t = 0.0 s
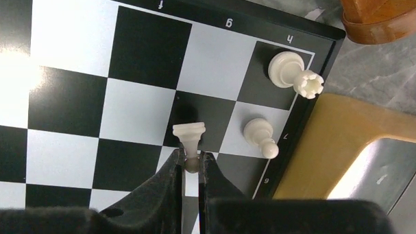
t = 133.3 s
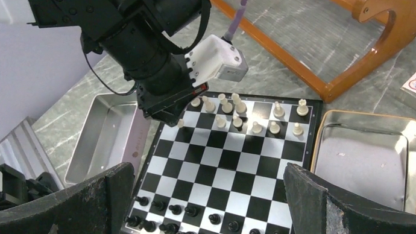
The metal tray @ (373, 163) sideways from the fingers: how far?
The horizontal offset in the image from the tool tip to the metal tray @ (373, 163) is 8.8 inches right.
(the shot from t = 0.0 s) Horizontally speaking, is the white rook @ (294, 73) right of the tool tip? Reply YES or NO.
YES
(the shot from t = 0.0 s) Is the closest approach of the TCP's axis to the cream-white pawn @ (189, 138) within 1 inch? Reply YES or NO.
YES
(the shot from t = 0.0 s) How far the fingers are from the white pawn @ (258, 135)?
The gap between the jaw tips and the white pawn @ (258, 135) is about 1.3 inches.
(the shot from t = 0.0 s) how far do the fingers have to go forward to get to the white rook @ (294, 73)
Along the tool axis, the white rook @ (294, 73) sits beyond the tool tip by 0.9 inches.
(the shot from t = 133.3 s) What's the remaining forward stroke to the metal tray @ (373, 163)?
Along the gripper's pointing direction, the metal tray @ (373, 163) lies ahead of the fingertips by 5.0 inches.
